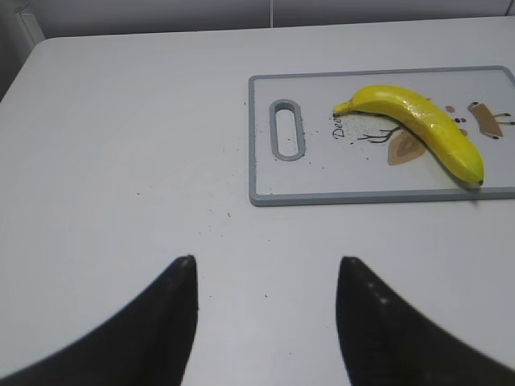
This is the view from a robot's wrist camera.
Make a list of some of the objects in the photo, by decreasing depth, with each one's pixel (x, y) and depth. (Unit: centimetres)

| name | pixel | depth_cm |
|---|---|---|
| gray cutting board | [299, 153] | 45.9 |
| yellow banana | [442, 135] | 42.9 |

